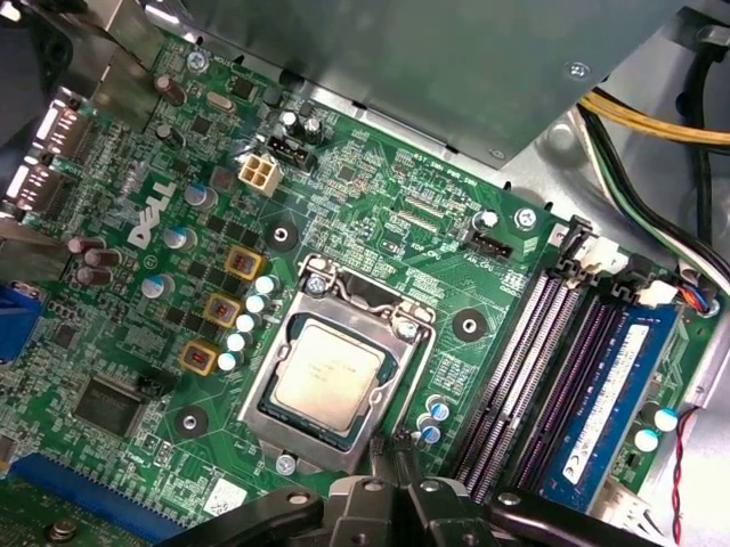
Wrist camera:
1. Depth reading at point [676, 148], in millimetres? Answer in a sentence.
Point [676, 148] appears at a camera distance of 172 mm.
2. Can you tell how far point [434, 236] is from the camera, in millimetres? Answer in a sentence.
The depth of point [434, 236] is 162 mm.
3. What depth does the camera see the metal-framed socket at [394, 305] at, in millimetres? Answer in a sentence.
From the look of it, the metal-framed socket at [394, 305] is 158 mm from the camera.
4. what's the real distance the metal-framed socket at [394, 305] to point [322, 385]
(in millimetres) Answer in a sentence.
The segment joining the metal-framed socket at [394, 305] and point [322, 385] has a length of 37 mm.
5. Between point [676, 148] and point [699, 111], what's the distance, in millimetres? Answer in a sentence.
From point [676, 148] to point [699, 111] it is 15 mm.
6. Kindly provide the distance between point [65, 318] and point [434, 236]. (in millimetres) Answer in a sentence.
The estimated distance from point [434, 236] to point [65, 318] is 137 mm.
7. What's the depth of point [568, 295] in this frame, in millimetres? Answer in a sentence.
Point [568, 295] lies at roughly 155 mm from the camera.
